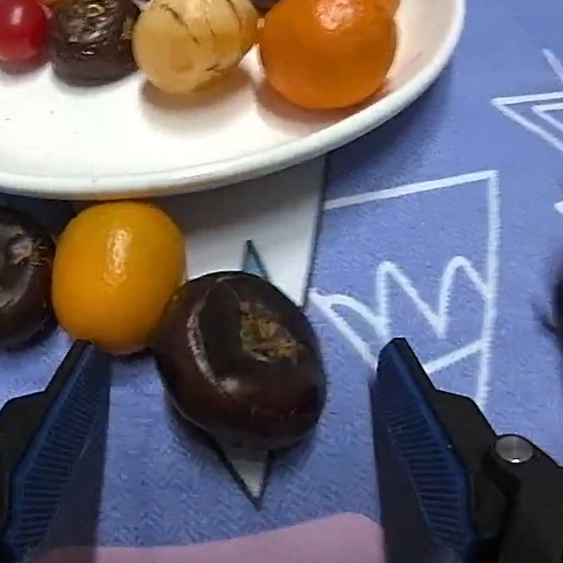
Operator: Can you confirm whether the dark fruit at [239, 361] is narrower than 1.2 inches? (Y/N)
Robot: N.
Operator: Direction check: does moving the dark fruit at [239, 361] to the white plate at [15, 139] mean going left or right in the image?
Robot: Left.
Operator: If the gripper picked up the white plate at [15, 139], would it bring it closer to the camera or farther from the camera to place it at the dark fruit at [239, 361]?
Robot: Closer.
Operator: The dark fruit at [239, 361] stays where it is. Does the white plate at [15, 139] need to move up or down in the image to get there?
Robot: Down.
